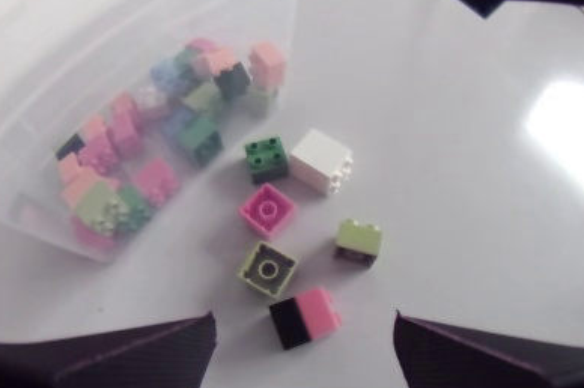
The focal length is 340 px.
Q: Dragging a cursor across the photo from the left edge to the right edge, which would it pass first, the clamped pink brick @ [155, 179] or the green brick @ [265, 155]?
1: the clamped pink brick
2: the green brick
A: 1
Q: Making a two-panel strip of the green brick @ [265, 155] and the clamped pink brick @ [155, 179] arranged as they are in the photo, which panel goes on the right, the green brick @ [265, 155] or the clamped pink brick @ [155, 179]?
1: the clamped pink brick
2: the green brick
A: 2
